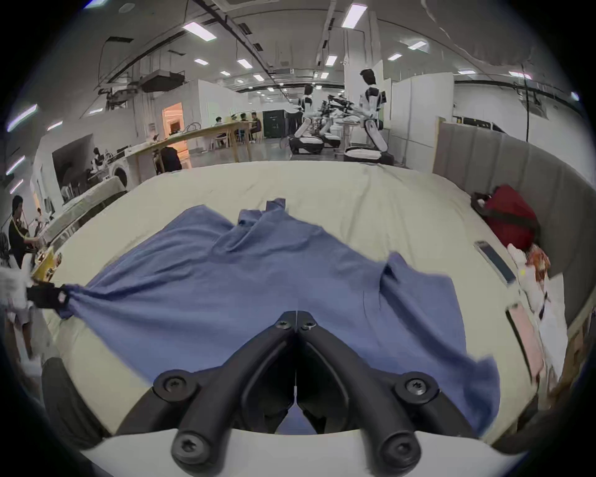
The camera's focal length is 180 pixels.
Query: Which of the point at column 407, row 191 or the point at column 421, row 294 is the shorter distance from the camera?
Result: The point at column 421, row 294
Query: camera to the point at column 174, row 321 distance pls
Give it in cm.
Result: 17.2 centimetres
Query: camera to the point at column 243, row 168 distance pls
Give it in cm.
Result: 82.4 centimetres
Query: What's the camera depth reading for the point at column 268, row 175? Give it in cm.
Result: 68.1 centimetres
